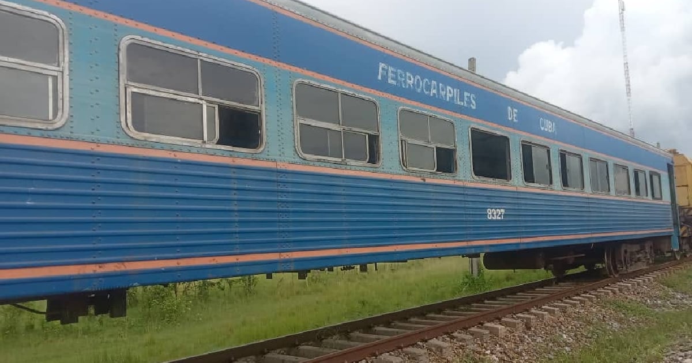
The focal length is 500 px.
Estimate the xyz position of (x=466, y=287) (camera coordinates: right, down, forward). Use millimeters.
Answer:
(2643, 2328, 10992)

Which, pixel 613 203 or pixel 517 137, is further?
pixel 613 203

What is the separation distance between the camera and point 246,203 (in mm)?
4312

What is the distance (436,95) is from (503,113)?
1.89m

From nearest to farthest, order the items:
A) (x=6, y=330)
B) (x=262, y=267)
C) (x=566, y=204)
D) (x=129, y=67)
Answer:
(x=129, y=67) → (x=262, y=267) → (x=6, y=330) → (x=566, y=204)

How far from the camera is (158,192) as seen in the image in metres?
3.74

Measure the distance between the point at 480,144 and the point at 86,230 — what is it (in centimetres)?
553

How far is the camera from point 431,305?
7711 millimetres

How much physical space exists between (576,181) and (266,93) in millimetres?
7423

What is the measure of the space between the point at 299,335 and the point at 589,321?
4.43 metres

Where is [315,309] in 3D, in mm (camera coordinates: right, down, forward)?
(-529, 2232, 8781)

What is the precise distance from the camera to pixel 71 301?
12.6 feet

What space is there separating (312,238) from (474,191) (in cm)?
311

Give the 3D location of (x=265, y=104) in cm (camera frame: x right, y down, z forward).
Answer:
(-73, -70, 458)

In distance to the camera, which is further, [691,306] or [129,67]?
[691,306]

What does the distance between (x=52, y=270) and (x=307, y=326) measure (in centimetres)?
478

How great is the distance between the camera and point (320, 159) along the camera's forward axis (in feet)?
16.5

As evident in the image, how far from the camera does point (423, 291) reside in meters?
10.9

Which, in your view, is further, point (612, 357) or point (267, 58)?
point (612, 357)

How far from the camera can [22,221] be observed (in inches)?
120

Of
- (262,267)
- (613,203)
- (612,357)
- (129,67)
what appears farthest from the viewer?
(613,203)

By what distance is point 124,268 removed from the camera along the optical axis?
3.54 metres

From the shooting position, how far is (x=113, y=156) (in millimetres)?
3537
